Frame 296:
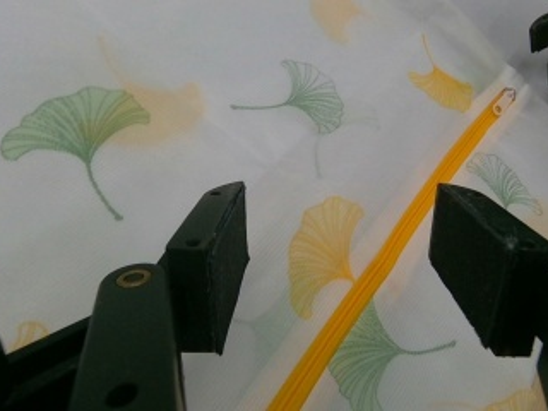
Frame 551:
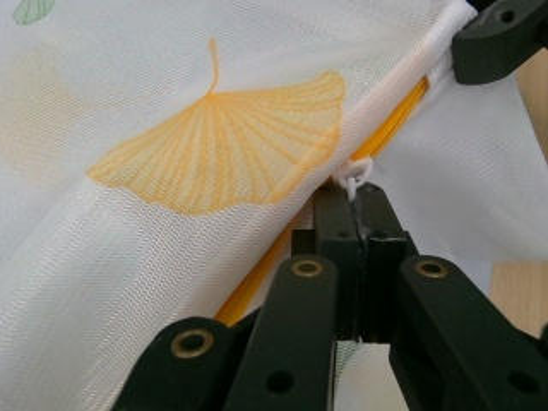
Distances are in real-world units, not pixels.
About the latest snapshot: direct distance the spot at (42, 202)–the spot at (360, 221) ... 10.3 centimetres.
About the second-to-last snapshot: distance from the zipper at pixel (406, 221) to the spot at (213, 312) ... 13.7 centimetres.
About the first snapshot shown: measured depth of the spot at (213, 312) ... 7.5 centimetres.
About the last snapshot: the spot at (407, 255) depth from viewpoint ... 8.0 centimetres.
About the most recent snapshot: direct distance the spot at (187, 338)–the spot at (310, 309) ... 2.1 centimetres.
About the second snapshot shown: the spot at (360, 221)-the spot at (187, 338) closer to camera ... The spot at (187, 338).
